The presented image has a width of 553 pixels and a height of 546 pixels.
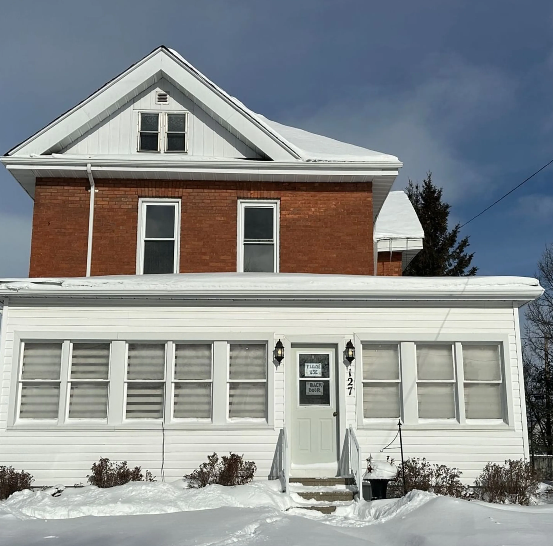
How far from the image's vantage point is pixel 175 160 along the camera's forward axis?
15202 mm

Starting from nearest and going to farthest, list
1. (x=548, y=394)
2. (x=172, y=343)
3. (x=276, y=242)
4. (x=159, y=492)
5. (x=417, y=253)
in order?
(x=159, y=492)
(x=172, y=343)
(x=276, y=242)
(x=417, y=253)
(x=548, y=394)

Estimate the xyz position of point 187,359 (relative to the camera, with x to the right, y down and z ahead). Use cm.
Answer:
(-157, 153, 1203)

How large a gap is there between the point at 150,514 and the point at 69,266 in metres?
7.15

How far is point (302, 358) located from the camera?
1209 cm

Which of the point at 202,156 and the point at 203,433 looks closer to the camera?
the point at 203,433

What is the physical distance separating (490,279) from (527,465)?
3.23 metres

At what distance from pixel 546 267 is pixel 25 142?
30314 mm

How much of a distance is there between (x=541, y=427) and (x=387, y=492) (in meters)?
25.1

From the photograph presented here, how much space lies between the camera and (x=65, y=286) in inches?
467

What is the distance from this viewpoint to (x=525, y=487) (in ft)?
35.3

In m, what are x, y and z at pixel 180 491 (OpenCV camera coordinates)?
(-1.45, 3.30, 10.20)

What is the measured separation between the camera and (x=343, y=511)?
9.89 m

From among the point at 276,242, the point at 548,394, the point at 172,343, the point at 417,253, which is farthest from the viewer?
the point at 548,394

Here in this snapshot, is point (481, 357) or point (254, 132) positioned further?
point (254, 132)

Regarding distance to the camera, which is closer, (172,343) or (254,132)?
(172,343)

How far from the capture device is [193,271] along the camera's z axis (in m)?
14.9

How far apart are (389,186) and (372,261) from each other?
7.07ft

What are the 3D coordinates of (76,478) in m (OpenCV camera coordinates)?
(-3.36, 3.45, 11.28)

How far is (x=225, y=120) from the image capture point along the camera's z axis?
1579cm

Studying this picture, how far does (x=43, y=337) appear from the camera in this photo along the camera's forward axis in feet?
38.8

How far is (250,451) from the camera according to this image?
11561 mm

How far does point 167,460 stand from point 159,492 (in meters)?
1.41
